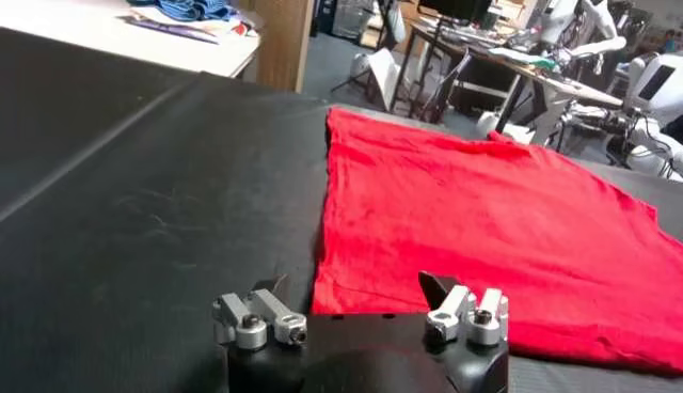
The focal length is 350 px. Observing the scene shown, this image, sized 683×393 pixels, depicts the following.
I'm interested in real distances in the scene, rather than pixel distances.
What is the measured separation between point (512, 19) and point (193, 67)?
6.43 metres

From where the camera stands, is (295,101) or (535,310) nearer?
(535,310)

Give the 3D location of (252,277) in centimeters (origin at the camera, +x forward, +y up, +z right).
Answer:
(26.0, -5.9, -6.7)

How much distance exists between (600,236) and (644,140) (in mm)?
1463

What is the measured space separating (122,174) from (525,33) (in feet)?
10.72

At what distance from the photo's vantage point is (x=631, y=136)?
149.5cm

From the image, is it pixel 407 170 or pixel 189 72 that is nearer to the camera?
pixel 407 170

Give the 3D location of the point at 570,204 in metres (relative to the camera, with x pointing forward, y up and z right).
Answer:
(0.501, -0.010, 0.329)

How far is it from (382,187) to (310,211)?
0.11 metres

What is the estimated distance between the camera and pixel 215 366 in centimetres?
19.9

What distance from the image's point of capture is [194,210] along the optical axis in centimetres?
30.6

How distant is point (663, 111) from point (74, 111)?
2223 millimetres

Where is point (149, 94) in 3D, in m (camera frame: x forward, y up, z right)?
(0.485, 0.143, -0.268)

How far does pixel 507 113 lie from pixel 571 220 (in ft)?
6.94

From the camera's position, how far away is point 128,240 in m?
0.26

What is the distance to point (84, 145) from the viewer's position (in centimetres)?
34.8

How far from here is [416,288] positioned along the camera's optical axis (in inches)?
11.31

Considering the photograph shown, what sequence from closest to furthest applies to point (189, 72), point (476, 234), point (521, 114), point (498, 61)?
point (476, 234)
point (189, 72)
point (498, 61)
point (521, 114)

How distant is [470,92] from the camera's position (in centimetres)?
383.9

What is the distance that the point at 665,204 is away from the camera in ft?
1.96

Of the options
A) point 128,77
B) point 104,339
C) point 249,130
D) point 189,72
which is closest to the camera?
point 104,339

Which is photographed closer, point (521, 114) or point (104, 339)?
point (104, 339)

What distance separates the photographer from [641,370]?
0.27 m
